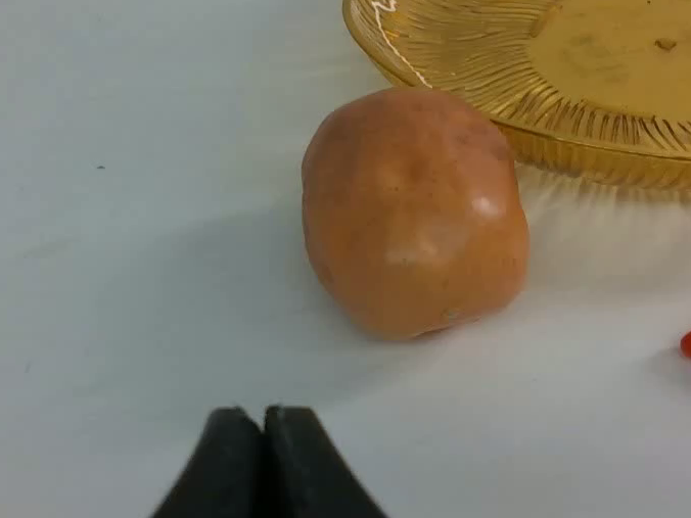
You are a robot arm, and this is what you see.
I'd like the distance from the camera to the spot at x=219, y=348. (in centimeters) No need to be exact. about 30 cm
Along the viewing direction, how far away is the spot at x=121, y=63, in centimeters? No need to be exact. about 42 cm
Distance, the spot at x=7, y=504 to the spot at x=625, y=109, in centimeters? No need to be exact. about 26 cm
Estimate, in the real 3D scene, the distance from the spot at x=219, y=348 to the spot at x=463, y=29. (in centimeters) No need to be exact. about 19 cm
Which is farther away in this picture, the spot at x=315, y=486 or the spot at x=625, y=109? the spot at x=625, y=109
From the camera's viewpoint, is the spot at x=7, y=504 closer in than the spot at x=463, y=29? yes
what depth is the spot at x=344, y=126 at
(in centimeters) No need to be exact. about 27 cm
